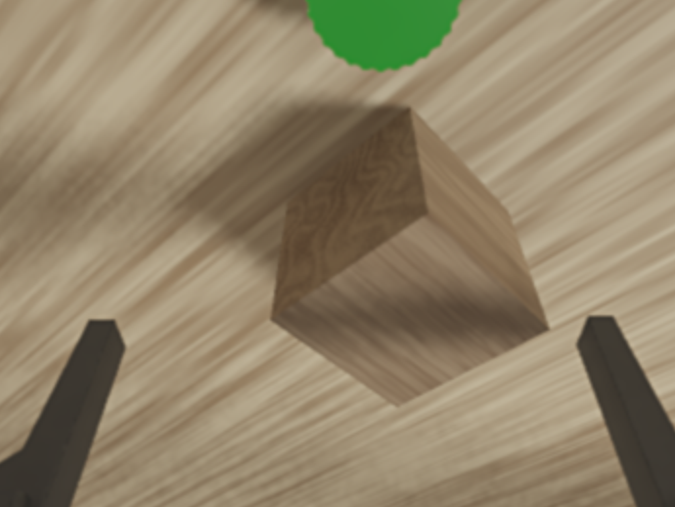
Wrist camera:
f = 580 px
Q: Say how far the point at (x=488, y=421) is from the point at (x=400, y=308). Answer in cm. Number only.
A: 11.5
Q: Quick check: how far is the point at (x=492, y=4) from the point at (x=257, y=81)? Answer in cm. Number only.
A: 5.2
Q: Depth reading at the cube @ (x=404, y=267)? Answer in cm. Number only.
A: 10.8
